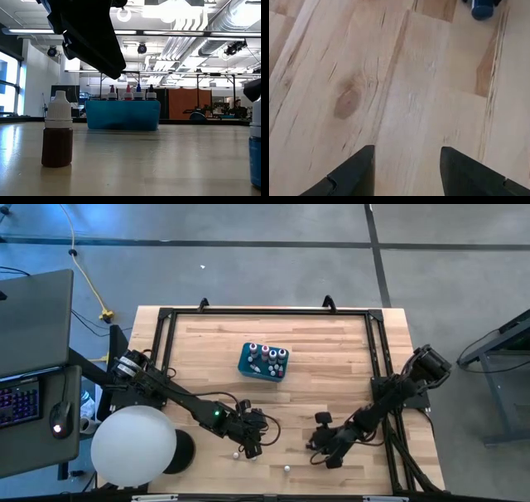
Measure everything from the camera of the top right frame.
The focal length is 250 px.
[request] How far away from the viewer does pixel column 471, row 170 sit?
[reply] About 81 millimetres
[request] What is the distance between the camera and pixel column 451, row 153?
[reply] About 98 millimetres
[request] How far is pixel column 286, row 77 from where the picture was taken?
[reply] About 198 millimetres
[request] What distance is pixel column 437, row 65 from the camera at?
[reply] About 220 millimetres
